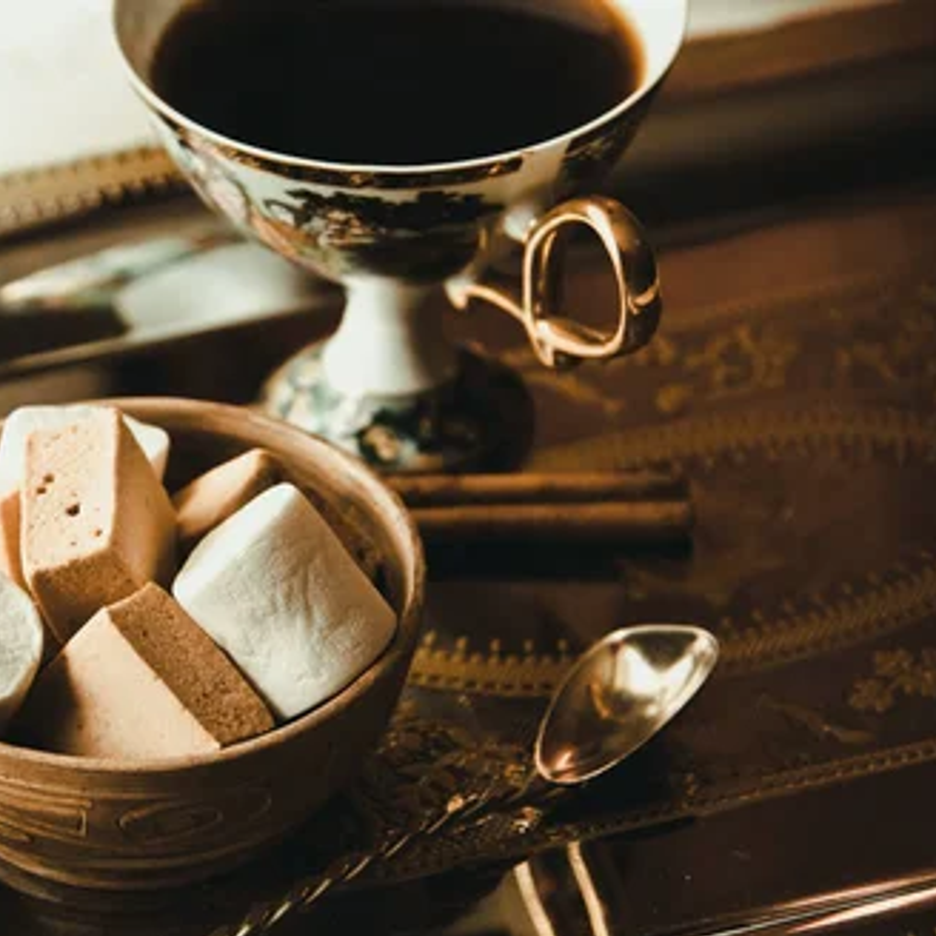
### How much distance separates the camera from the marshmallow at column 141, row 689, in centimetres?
It's roughly 52.6 centimetres from the lens.

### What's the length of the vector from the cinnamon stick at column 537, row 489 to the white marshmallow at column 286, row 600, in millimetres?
My estimate is 121 millimetres.

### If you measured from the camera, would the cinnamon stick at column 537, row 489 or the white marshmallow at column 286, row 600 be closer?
The white marshmallow, by the look of it.

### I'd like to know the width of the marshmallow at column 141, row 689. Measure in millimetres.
Looks like 30 millimetres.

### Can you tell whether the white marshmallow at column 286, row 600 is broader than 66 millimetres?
Nope

